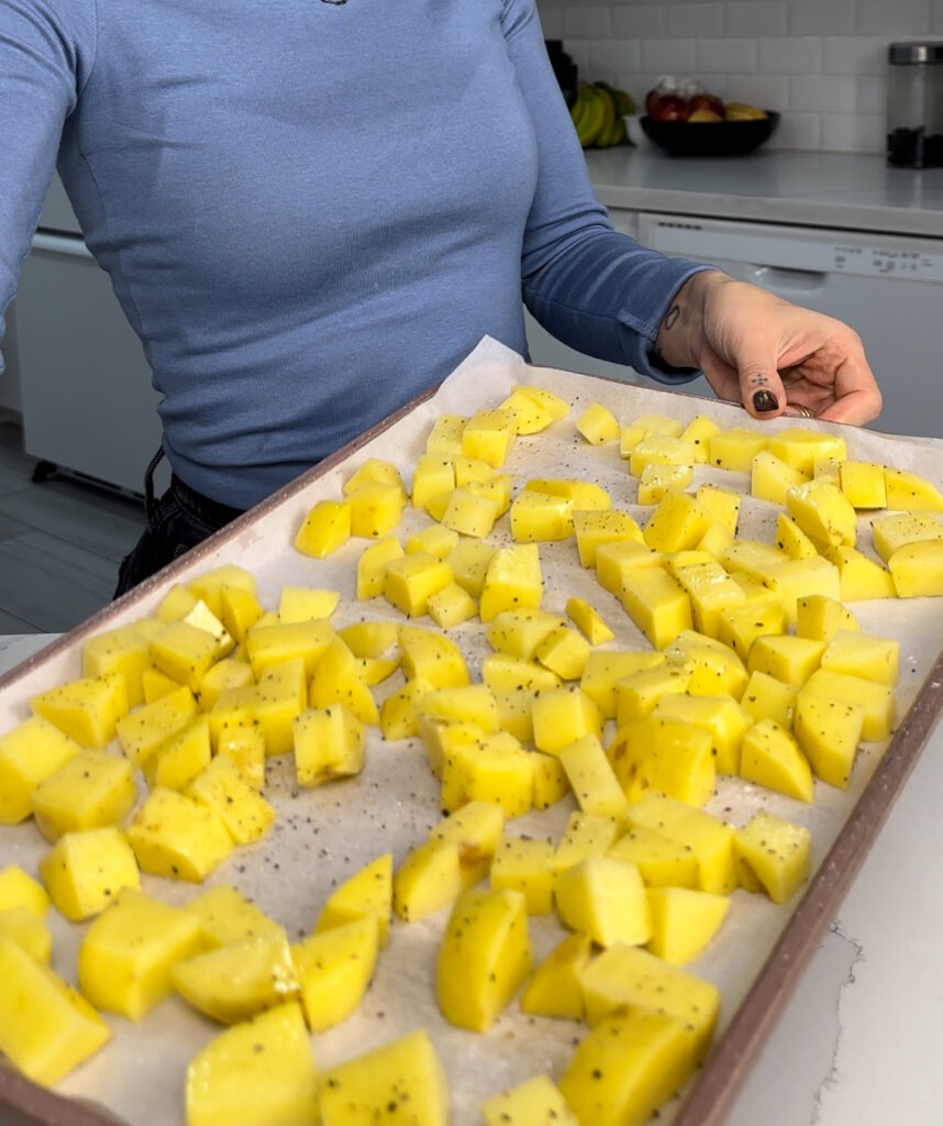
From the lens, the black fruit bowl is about 3.96 m away.
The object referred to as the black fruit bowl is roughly 0.26 m long.
